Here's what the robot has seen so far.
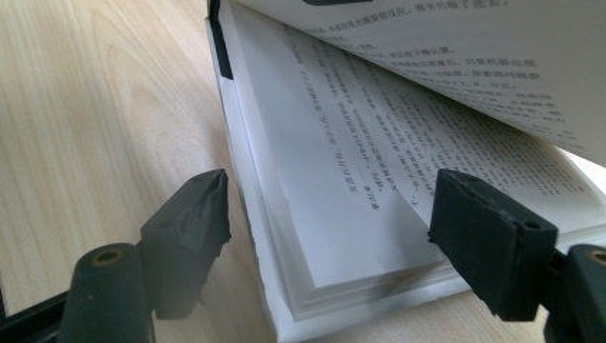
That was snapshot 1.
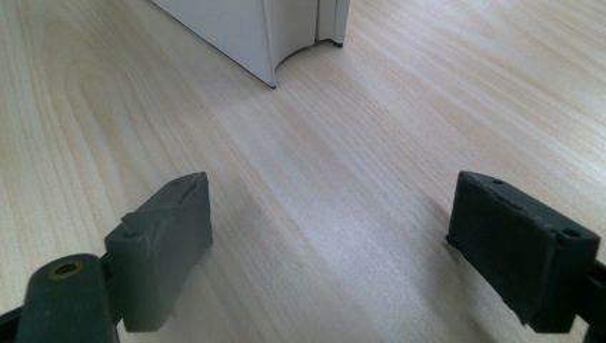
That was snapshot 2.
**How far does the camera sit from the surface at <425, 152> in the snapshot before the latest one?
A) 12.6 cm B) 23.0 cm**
A

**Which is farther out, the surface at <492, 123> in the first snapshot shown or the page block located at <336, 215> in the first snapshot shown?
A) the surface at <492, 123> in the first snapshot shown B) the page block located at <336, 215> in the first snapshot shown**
A

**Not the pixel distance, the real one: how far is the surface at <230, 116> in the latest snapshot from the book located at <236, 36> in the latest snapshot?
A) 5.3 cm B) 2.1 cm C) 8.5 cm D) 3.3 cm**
D

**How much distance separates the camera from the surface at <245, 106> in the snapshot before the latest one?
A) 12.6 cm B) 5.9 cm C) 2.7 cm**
A

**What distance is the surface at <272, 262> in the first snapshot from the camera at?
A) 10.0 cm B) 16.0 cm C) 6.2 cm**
A

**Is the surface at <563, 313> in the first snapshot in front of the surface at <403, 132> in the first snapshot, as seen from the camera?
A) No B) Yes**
B

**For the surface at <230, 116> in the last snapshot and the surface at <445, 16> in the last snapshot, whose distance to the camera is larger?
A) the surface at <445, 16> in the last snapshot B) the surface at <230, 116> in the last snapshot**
A

